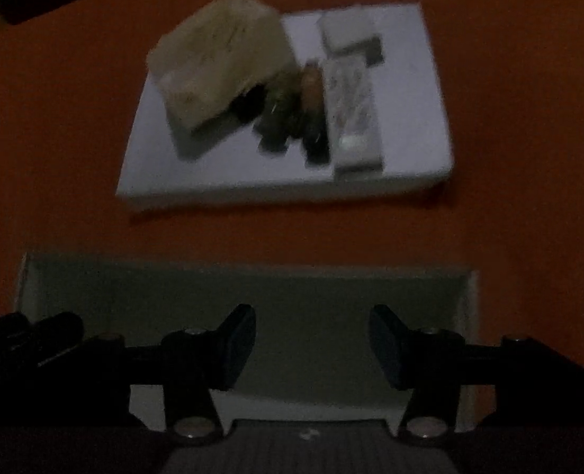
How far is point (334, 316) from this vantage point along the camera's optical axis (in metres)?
0.341

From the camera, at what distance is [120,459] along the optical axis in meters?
0.049

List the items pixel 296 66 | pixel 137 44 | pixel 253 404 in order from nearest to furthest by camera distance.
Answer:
pixel 253 404, pixel 296 66, pixel 137 44

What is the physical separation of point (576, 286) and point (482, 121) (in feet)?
0.639

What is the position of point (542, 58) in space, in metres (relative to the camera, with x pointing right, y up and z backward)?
(0.299, 0.215, -0.369)

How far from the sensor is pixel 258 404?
33.4cm

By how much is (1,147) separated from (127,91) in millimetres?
305

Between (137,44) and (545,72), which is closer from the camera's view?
(545,72)

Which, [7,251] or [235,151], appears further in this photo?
[7,251]

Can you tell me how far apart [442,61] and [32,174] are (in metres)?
0.601

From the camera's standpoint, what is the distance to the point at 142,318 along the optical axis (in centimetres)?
38.2

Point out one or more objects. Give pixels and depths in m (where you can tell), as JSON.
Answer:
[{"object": "flat white box", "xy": [409, 75], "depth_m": 0.370}, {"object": "small white box", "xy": [347, 28], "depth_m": 0.379}, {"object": "tan soft packet", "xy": [223, 55], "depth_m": 0.355}, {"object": "long white pack", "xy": [356, 112], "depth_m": 0.353}, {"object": "open shallow tray", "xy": [340, 303]}]

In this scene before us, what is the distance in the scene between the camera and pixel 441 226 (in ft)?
1.137

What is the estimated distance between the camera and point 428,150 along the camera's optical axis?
338mm

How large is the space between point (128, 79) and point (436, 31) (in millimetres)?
435

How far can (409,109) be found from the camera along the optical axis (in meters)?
0.358

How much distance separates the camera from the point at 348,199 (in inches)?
14.77

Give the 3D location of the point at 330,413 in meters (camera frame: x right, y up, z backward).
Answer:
(0.032, -0.154, -0.318)
